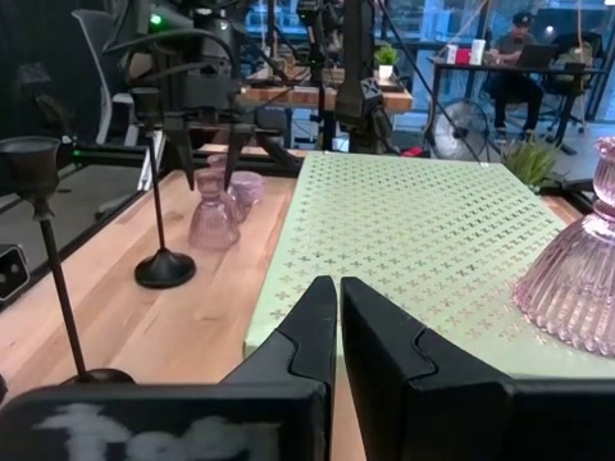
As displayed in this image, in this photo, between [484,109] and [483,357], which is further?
[484,109]

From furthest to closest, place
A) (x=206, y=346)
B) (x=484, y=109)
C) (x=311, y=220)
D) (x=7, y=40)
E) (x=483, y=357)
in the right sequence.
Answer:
(x=484, y=109)
(x=7, y=40)
(x=206, y=346)
(x=311, y=220)
(x=483, y=357)

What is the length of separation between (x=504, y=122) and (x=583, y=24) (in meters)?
1.103

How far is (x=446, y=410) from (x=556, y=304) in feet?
0.622

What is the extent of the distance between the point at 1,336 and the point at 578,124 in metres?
4.939

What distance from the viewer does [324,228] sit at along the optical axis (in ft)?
0.978

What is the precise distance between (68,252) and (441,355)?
54.8 cm

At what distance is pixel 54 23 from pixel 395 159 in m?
2.805

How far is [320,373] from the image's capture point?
0.199ft

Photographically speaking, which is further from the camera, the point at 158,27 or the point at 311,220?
the point at 158,27

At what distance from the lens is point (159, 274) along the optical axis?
0.466 metres

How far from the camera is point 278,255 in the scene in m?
0.262

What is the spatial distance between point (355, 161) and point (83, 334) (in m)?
0.315

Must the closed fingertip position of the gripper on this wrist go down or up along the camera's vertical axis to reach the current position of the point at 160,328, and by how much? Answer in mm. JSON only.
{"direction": "down", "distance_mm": 76}

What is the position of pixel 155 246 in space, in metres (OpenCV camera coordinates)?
(-0.196, 0.021, 0.538)

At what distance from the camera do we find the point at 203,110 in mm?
436

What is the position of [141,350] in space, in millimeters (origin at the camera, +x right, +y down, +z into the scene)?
(-149, 108, 373)

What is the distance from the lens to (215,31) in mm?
437

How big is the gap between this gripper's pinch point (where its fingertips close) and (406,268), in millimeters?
156

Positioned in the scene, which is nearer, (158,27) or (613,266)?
(613,266)

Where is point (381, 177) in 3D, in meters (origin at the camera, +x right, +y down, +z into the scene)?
(0.071, -0.051, 0.403)

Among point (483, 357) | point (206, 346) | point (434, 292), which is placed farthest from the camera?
point (206, 346)

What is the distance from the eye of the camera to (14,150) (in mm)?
215

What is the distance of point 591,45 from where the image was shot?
3.602m

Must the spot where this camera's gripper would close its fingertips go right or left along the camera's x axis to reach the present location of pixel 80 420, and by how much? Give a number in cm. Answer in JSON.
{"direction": "left", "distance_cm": 2.8}

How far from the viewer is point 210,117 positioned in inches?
17.62

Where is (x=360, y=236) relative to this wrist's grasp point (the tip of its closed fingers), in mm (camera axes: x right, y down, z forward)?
(27, -14, 182)
